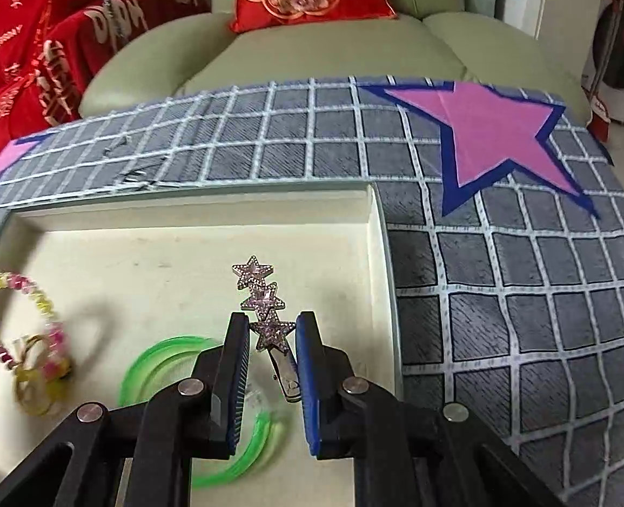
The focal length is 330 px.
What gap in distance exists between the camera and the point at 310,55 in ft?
1.769

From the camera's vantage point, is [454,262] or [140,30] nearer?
[454,262]

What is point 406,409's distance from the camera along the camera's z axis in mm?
75

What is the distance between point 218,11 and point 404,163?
959mm

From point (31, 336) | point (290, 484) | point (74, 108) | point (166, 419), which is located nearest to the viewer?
point (166, 419)

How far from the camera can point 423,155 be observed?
0.762 feet

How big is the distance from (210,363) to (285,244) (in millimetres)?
115

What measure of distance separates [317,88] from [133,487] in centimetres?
32.1

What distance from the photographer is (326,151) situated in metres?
0.239

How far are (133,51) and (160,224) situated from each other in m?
0.595

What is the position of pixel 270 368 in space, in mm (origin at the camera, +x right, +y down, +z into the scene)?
(-19, 57, 156)

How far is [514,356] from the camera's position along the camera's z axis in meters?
0.151

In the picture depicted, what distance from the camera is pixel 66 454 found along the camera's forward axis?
0.147 ft

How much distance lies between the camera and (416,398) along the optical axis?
147 millimetres

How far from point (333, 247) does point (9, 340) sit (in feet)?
0.801

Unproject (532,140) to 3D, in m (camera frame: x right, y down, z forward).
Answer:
(0.207, -0.099, 0.243)

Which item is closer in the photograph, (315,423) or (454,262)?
(315,423)

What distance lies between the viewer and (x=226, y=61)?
0.573 meters

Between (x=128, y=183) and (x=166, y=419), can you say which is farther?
(x=128, y=183)

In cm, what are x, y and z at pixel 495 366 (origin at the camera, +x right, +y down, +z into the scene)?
(9.9, 6.0, 15.0)

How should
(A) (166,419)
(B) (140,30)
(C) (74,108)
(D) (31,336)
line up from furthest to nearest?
(B) (140,30) > (C) (74,108) > (D) (31,336) > (A) (166,419)

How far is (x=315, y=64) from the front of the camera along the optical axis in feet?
1.681

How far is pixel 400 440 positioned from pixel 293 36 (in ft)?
2.441
